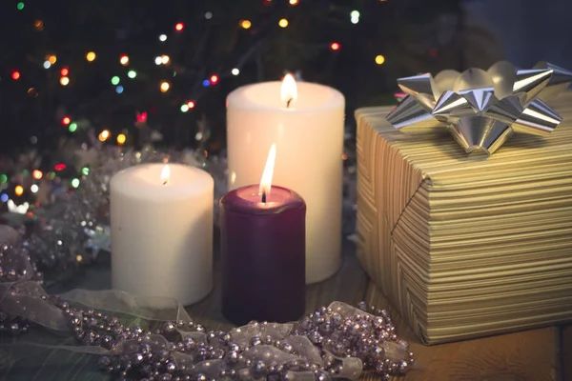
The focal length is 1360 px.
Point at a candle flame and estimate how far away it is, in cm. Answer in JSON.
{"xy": [268, 173], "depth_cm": 88.5}
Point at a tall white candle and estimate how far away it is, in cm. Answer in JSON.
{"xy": [296, 156], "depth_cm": 92.8}
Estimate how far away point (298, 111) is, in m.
0.920
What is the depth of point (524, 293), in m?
0.869
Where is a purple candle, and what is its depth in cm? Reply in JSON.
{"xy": [262, 254], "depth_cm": 86.9}
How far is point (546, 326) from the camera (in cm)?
89.1
